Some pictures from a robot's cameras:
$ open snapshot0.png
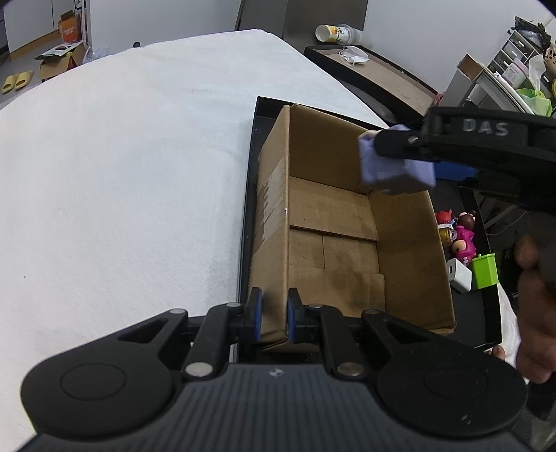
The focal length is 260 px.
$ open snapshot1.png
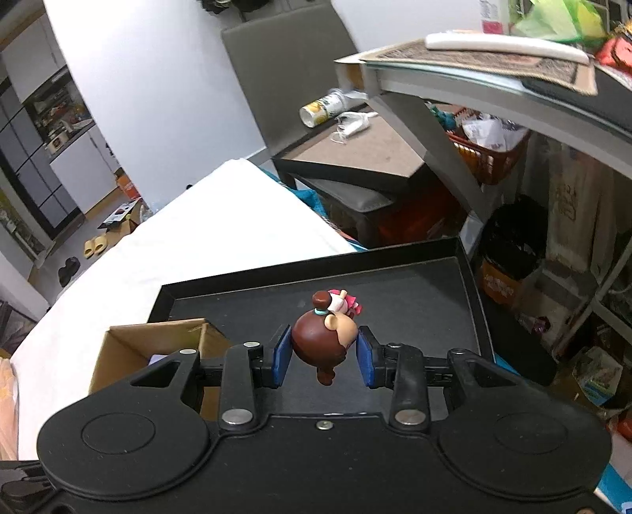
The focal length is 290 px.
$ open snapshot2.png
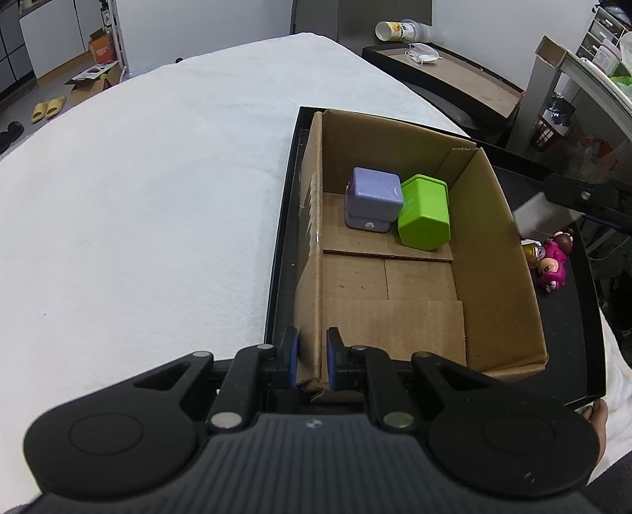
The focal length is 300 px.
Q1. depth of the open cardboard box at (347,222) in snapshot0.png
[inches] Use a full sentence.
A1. The estimated depth of the open cardboard box at (347,222) in snapshot0.png from the camera is 11.0 inches.

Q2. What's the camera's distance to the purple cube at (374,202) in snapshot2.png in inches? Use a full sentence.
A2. By my estimate, the purple cube at (374,202) in snapshot2.png is 9.3 inches from the camera.

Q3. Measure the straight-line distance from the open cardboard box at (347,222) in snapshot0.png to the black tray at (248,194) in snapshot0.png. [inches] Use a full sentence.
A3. distance from the open cardboard box at (347,222) in snapshot0.png to the black tray at (248,194) in snapshot0.png is roughly 4.4 inches

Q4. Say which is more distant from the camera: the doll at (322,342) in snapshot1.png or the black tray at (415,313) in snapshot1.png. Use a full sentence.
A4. Looking at the doll at (322,342) in snapshot1.png and the black tray at (415,313) in snapshot1.png, the one further back is the black tray.

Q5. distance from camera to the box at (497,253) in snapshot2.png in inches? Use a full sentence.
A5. The camera sees the box at (497,253) in snapshot2.png at a depth of 7.7 inches.

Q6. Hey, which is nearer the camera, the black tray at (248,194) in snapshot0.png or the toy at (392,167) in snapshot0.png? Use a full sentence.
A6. Between the black tray at (248,194) in snapshot0.png and the toy at (392,167) in snapshot0.png, the one closer to the camera is the toy.

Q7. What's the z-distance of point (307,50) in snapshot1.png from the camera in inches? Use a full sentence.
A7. Point (307,50) in snapshot1.png is at a depth of 27.3 inches.

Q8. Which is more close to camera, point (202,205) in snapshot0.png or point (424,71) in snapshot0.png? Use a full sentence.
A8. Of point (202,205) in snapshot0.png and point (424,71) in snapshot0.png, the shallower in depth is point (202,205) in snapshot0.png.

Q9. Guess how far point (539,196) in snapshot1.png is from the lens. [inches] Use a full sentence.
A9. Point (539,196) in snapshot1.png appears at a camera distance of 22.4 inches.

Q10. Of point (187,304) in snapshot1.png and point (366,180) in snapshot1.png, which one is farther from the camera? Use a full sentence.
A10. Of point (366,180) in snapshot1.png and point (187,304) in snapshot1.png, the one sitting further away is point (366,180) in snapshot1.png.

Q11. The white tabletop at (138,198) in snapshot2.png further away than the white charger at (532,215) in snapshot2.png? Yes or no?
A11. yes

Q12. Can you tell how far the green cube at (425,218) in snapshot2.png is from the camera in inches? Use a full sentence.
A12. The estimated depth of the green cube at (425,218) in snapshot2.png from the camera is 9.1 inches.

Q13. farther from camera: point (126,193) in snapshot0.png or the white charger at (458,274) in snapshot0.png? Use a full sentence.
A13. When point (126,193) in snapshot0.png and the white charger at (458,274) in snapshot0.png are compared by camera distance, the farther is the white charger at (458,274) in snapshot0.png.

